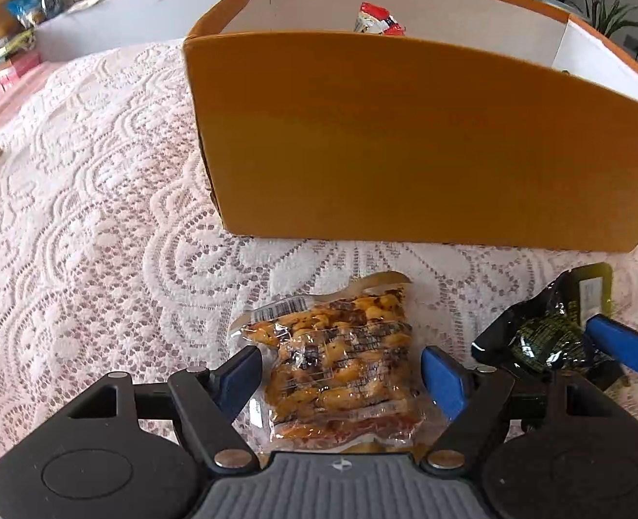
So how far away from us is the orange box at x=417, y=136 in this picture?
13.8 cm
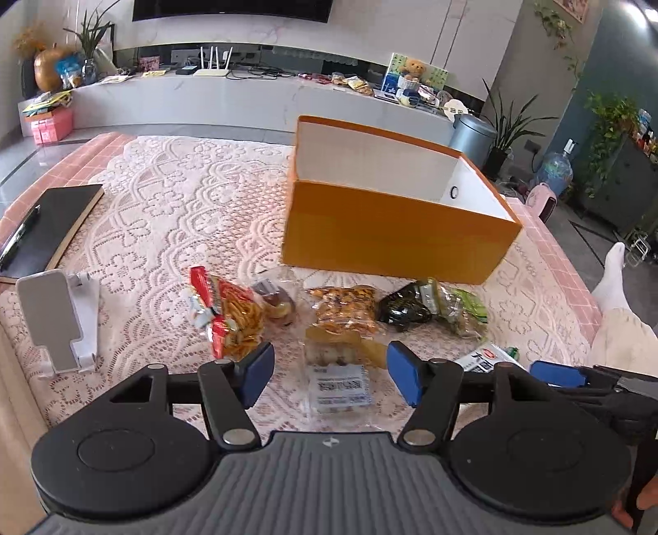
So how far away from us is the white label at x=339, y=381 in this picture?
25.4 cm
